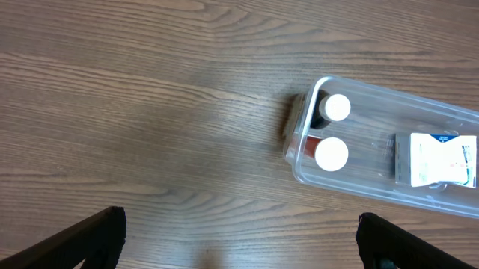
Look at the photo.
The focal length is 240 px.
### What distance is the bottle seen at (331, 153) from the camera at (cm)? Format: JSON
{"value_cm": 24.6}

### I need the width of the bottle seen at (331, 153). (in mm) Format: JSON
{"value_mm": 33}

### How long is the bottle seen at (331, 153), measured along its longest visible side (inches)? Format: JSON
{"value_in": 2.0}

